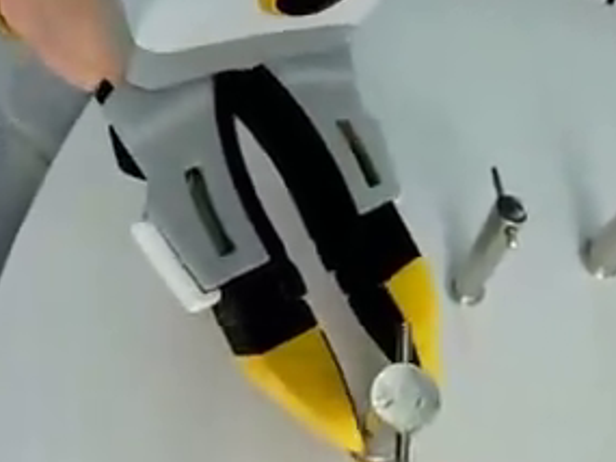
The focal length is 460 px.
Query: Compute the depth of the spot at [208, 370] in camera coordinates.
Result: 0.185 meters.
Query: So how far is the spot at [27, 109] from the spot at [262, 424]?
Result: 0.283 meters.
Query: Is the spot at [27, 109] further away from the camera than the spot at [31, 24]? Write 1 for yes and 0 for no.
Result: 1
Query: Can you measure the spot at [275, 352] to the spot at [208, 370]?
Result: 0.072 meters.
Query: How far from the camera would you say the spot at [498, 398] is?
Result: 0.175 meters.
